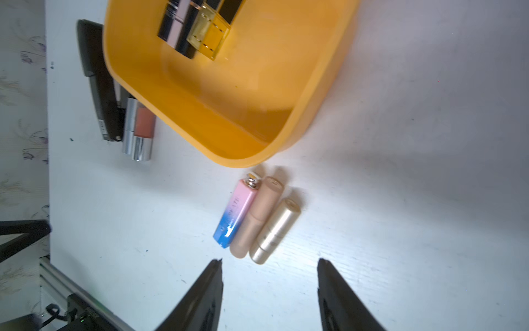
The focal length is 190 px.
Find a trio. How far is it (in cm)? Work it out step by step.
Location: (254, 220)
Endpoints: (230, 252), (280, 182)
Apparent size = sqrt((280 - 230)**2 + (252 - 182)**2) = 86 px
True size ~ 8.7 cm
Distance from the camera = focal length * true size / apparent size = 190 * 8.7 / 86 = 19.2 cm
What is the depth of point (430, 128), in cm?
13.2
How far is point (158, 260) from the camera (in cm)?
27.4
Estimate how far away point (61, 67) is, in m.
0.410
